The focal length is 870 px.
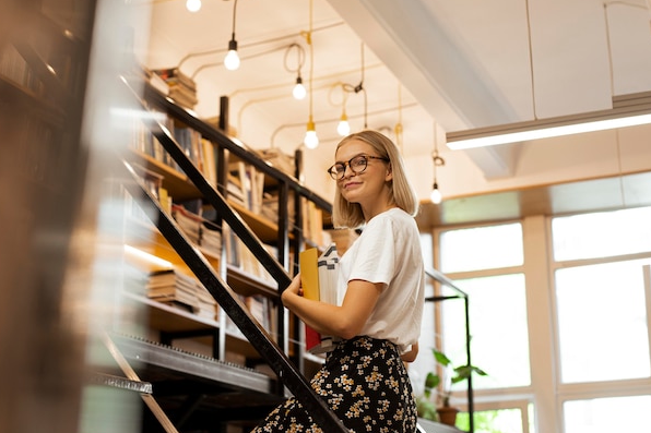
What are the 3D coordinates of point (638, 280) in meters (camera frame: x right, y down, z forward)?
(2.93, 0.60, 8.16)

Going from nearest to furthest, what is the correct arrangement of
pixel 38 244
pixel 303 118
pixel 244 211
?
1. pixel 38 244
2. pixel 244 211
3. pixel 303 118

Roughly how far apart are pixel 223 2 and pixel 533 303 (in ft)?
14.0

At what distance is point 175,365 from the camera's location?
312cm

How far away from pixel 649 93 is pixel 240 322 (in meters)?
3.55

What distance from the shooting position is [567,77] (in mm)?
6742

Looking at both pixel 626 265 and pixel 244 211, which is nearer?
pixel 244 211

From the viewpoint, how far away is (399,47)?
550 centimetres

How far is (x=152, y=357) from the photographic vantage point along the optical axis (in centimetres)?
299

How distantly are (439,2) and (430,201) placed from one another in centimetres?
278

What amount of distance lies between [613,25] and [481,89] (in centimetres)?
114

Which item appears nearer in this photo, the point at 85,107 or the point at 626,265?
the point at 85,107

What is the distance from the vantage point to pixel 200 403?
398 centimetres

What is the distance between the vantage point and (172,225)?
74.9 inches

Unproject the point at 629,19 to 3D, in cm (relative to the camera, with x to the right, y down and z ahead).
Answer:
(207, -134, 593)

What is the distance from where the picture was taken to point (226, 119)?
554 centimetres

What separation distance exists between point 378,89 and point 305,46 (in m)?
0.92

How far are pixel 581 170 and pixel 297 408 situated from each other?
657cm

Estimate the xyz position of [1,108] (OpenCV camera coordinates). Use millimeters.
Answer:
(-89, -30, 239)

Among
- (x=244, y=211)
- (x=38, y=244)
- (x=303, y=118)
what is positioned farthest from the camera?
(x=303, y=118)

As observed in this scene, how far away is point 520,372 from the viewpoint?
8299 millimetres

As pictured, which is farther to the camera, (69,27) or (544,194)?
(544,194)

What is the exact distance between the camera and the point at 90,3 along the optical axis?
0.88ft
